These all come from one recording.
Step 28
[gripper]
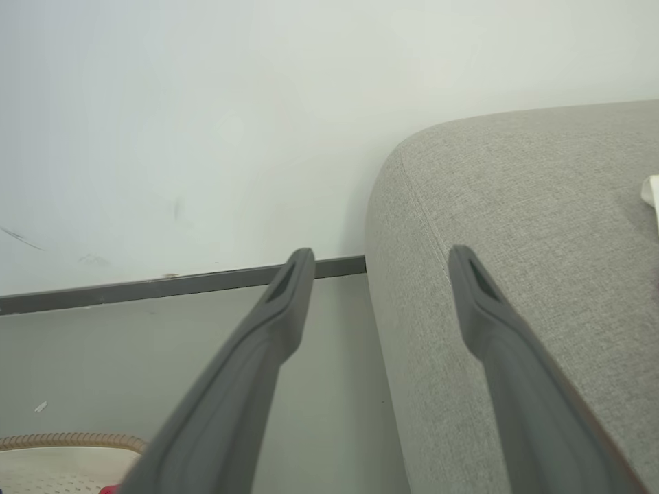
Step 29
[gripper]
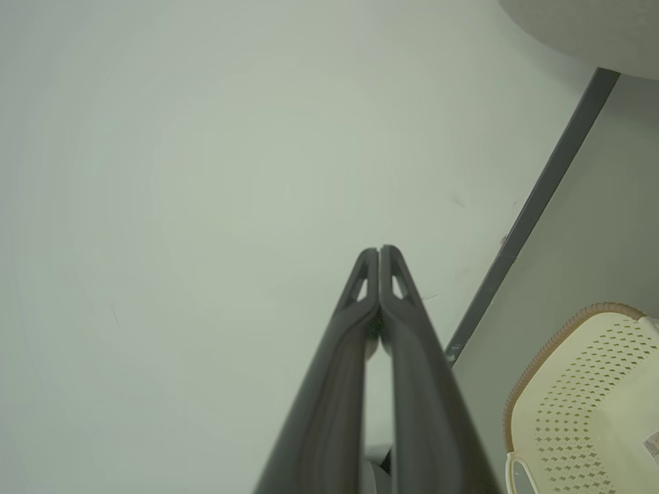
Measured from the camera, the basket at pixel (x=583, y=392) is 0.448 m away.
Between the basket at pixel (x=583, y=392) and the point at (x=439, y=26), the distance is 0.570 m.
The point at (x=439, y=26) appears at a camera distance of 0.464 m.
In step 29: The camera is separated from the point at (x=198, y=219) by 0.639 m.
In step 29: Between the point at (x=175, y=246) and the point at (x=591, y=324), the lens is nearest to the point at (x=591, y=324).
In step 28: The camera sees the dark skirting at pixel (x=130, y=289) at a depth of 0.665 m.
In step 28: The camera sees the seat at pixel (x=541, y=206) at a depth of 0.219 m.
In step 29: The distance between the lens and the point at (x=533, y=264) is 0.643 m.
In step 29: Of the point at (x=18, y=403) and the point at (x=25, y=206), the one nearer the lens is the point at (x=25, y=206).
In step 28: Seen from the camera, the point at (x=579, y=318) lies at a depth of 0.160 m.
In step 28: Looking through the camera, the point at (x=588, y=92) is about 0.434 m away.
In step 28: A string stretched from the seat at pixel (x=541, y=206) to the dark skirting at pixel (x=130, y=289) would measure 0.691 m.
